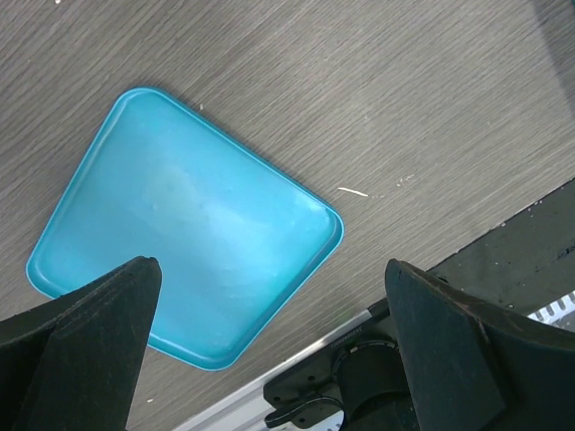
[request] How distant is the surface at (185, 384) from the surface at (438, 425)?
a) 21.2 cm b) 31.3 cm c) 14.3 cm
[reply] b) 31.3 cm
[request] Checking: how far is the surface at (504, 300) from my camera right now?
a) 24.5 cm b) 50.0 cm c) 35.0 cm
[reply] c) 35.0 cm
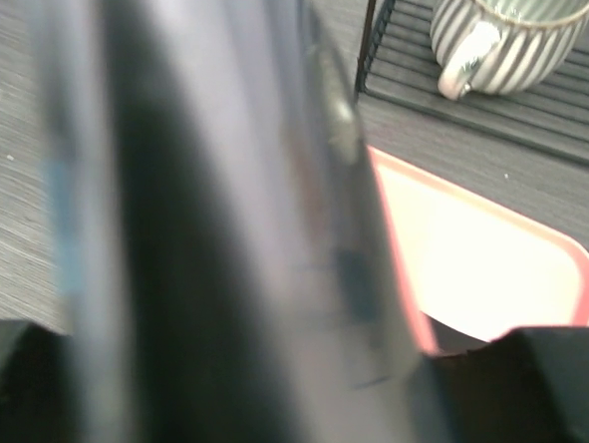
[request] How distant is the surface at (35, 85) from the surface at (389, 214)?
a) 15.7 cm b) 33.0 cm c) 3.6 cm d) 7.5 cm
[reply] b) 33.0 cm
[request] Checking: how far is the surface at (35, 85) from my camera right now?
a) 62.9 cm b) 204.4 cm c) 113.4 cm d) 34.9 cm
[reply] d) 34.9 cm
